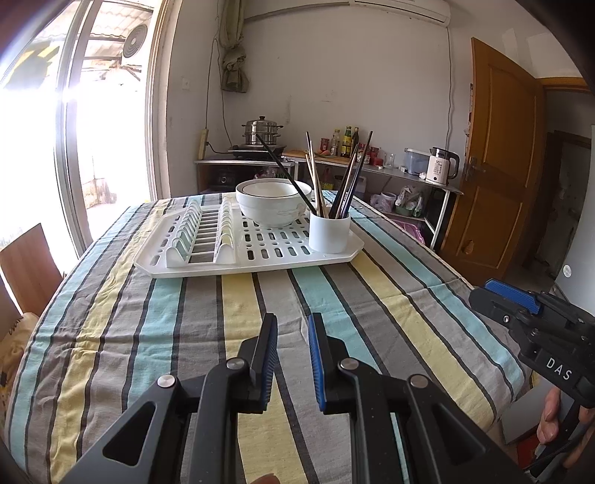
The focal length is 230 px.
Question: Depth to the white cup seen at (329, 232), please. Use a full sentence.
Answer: The depth at the white cup seen at (329, 232) is 35.4 centimetres.

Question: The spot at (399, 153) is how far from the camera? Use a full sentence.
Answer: Seen from the camera, the spot at (399, 153) lies at a depth of 150.6 centimetres.

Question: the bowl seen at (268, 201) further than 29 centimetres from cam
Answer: yes

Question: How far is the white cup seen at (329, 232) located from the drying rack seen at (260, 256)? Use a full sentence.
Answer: The real-world distance between the white cup seen at (329, 232) and the drying rack seen at (260, 256) is approximately 11.6 centimetres.

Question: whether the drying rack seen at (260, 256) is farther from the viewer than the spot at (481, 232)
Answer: no

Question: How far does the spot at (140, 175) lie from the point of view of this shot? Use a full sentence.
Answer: The spot at (140, 175) appears at a camera distance of 121.8 centimetres.

